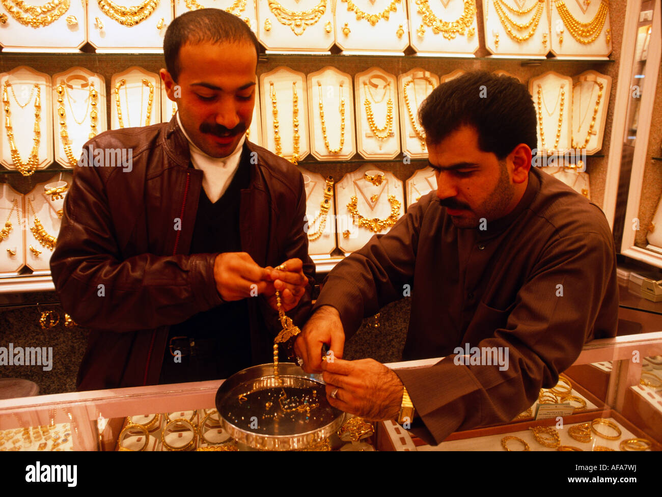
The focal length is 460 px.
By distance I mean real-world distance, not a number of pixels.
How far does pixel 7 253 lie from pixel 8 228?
0.42 ft

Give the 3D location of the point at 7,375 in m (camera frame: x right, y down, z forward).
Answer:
(-1.80, 0.71, 2.58)

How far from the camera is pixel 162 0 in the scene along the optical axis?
2383 millimetres

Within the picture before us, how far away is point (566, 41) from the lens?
9.18 ft

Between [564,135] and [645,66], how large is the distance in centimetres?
52

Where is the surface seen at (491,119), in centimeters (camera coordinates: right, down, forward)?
(46, -37, 132)

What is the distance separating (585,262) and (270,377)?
3.03 feet

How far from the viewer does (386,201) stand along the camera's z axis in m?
2.72

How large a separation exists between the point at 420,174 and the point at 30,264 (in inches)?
85.1

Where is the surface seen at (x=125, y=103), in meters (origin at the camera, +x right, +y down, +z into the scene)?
(-1.06, -0.75, 2.39)

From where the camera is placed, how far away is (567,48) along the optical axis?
9.18 feet

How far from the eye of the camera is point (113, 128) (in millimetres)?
2371

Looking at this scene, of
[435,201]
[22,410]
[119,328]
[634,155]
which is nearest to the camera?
[22,410]

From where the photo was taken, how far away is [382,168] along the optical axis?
9.05ft

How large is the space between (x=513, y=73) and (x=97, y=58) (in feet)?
7.74

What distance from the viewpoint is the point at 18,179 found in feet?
7.86

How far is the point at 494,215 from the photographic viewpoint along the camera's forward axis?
146 centimetres

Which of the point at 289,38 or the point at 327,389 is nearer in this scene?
the point at 327,389

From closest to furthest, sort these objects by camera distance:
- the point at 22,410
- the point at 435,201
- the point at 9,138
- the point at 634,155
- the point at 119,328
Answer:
the point at 22,410 < the point at 119,328 < the point at 435,201 < the point at 9,138 < the point at 634,155

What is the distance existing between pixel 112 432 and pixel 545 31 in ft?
9.86

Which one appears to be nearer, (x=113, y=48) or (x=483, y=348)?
(x=483, y=348)

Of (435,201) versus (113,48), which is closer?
(435,201)

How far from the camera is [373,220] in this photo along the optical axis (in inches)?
106
